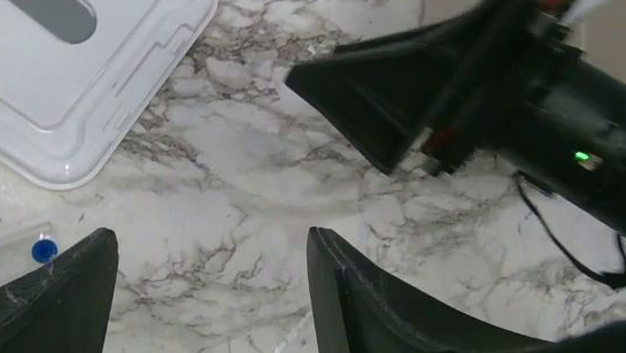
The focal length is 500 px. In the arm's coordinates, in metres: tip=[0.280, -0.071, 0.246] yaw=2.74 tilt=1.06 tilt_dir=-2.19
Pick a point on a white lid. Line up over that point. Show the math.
White lid: at (32, 50)
Going straight down, the gripper lands at: (112, 245)
Offset right in the picture ≈ -0.062 m
Offset up in the picture ≈ 0.133 m
Picture right, in the arm's axes = (cos(yaw), sin(yaw)) = (cos(2.74), sin(2.74)) = (-0.920, 0.391)
Picture up, in the arm's axes = (-sin(yaw), cos(yaw)) = (-0.391, -0.920)
Move = offset right × picture right + offset up × picture up = -0.062 × (-0.920, 0.391) + 0.133 × (-0.391, -0.920) = (0.005, -0.147) m
Goal = tip + move = (0.280, -0.071) + (0.005, -0.147) = (0.285, -0.218) m
Length of the move = √(0.005² + (-0.147)²) = 0.147 m
Lined up before moving (within 0.02 m)? 0.147 ≥ 0.02, so no
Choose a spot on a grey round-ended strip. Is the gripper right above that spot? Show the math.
Grey round-ended strip: at (39, 0)
Going straight down, the gripper lands at: (112, 245)
Offset right in the picture ≈ -0.059 m
Offset up in the picture ≈ 0.169 m
Picture right, in the arm's axes = (cos(yaw), sin(yaw)) = (cos(2.74), sin(2.74)) = (-0.920, 0.391)
Picture up, in the arm's axes = (-sin(yaw), cos(yaw)) = (-0.391, -0.920)
Move = offset right × picture right + offset up × picture up = -0.059 × (-0.920, 0.391) + 0.169 × (-0.391, -0.920) = (-0.012, -0.179) m
Goal = tip + move = (0.280, -0.071) + (-0.012, -0.179) = (0.268, -0.250) m
Length of the move = √((-0.012)² + (-0.179)²) = 0.179 m
Lined up (within 0.02 m)? 0.179 ≥ 0.02, so no
